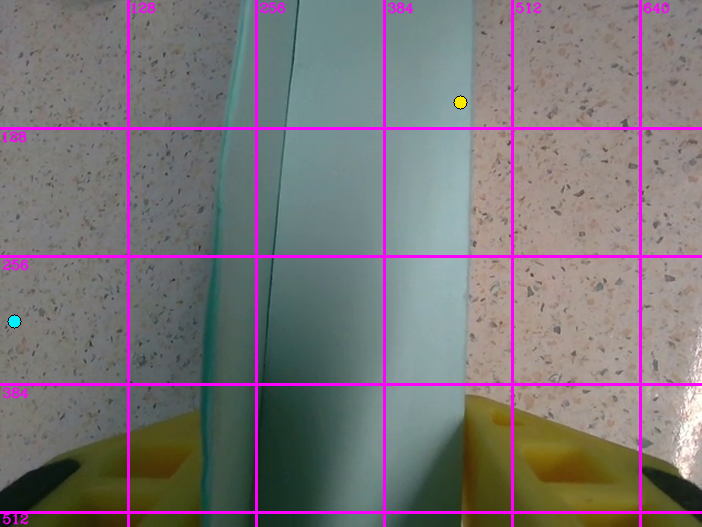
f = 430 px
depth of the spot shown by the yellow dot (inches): 3.4
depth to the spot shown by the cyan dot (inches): 9.4
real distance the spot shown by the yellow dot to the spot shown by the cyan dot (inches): 10.6
